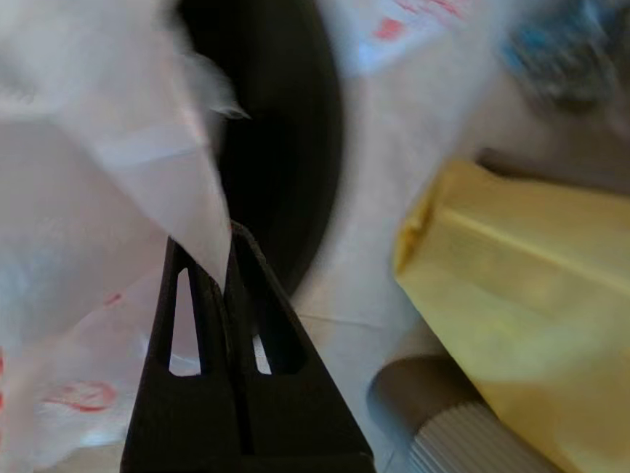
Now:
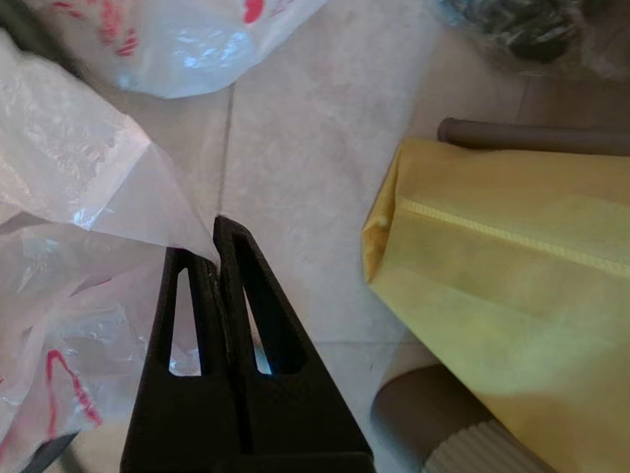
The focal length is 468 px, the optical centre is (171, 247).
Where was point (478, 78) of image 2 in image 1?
[517, 118]
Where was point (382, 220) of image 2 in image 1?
[416, 224]
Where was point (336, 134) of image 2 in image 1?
[396, 143]
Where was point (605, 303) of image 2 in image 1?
[605, 312]
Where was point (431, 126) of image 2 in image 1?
[472, 151]
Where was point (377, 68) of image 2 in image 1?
[441, 93]
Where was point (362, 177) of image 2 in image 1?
[408, 184]
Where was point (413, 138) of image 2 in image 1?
[455, 158]
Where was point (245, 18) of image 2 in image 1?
[378, 33]
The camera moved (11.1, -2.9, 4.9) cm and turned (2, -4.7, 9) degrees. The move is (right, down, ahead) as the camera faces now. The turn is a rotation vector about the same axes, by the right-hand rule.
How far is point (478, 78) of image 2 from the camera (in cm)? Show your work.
Match in image 1: (517, 118)
Lens distortion: too large to triangulate
Depth by eye ~ 44.4 cm
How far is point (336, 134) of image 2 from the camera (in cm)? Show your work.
Match in image 1: (396, 143)
Lens distortion: small
Without the rotation = (396, 143) rotated by (-2, 4.7, -9) degrees = (424, 118)
Shift in x = 424 - 336 = 88 px
Pixels from centre = 424 - 171 = 253 px
Depth = (focal length * move right - pixels from centre * move ahead) / shift = (468 * 11.1 - 253 * 4.9) / 88 = (5194.8 - 1239.7) / 88 = 3955.1 / 88 = 44.9 cm
